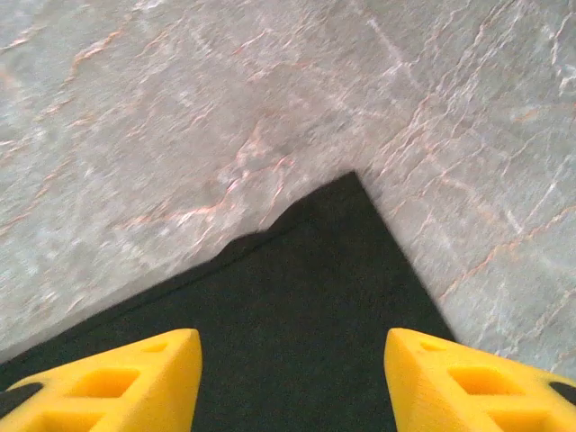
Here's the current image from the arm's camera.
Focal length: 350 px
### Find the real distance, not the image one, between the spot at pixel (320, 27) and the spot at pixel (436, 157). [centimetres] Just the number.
6.9

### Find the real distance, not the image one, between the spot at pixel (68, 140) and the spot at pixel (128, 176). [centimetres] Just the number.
3.4

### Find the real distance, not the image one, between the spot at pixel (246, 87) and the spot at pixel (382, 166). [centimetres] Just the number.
6.4

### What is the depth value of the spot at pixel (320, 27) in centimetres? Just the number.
13.9

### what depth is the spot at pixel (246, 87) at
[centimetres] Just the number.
14.4

